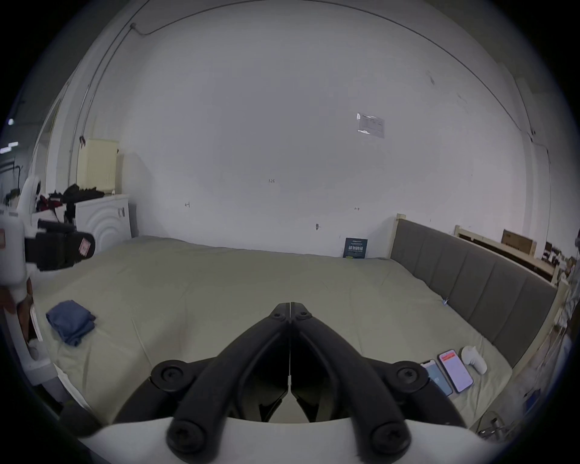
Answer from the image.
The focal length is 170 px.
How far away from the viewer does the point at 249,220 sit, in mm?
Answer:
~1186 millimeters
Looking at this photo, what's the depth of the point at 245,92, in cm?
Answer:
~96.0 centimeters
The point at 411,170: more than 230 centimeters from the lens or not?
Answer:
no
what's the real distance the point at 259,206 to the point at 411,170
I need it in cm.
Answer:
~122.3 centimeters
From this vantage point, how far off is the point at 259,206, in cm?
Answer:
~116.5 centimeters
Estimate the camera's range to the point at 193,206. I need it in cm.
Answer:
~116.2 centimeters
